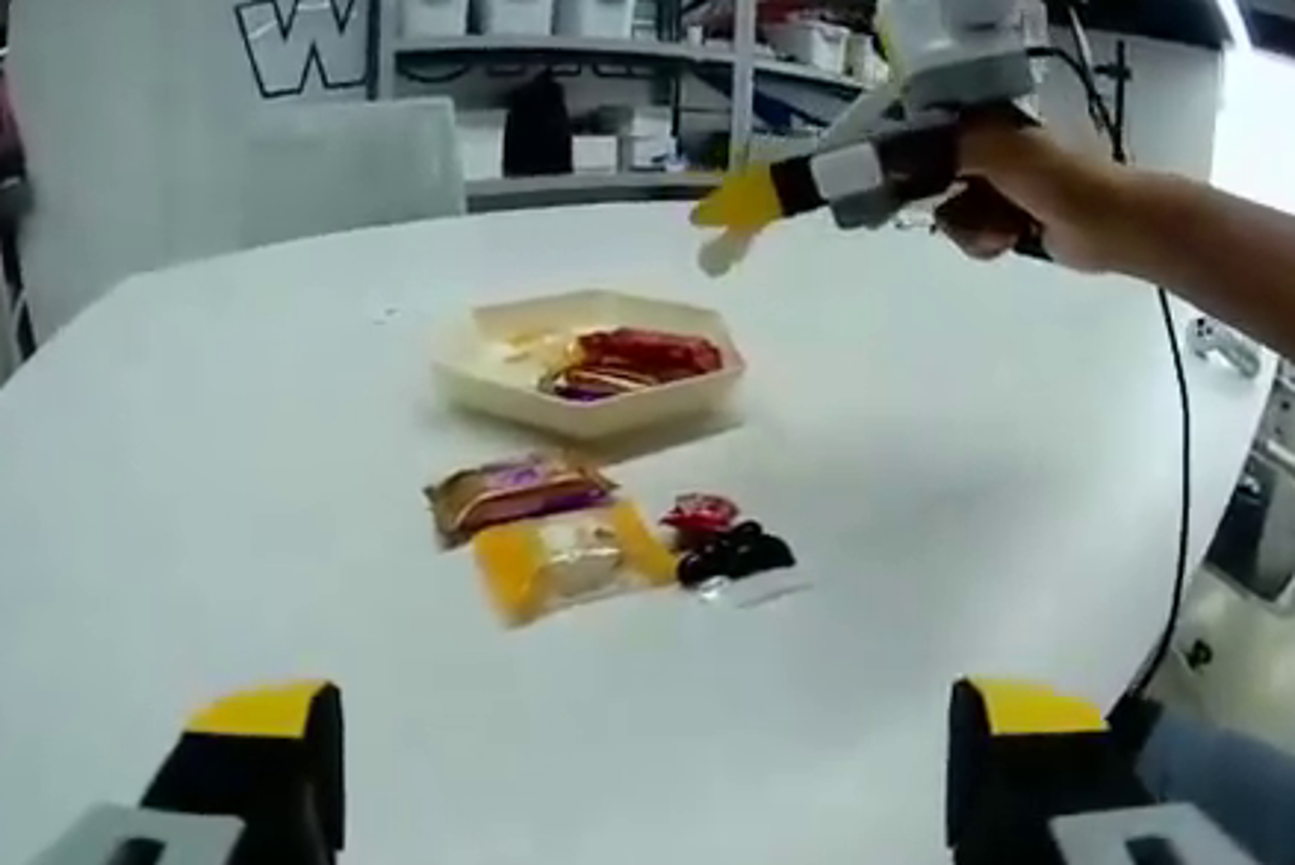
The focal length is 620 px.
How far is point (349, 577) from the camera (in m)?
0.246
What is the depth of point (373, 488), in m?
0.308
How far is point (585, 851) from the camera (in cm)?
14.5
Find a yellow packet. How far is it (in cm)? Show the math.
Position in the image: (591, 553)
Endpoints: (484, 582), (652, 535)
Size in pixels = √((652 - 484)² + (582 - 535)²) = 174 px
True size ≈ 7.5 cm
Distance from the camera = focal length × true size / size in pixels = 620 × 7.5 / 174 = 26.7 cm
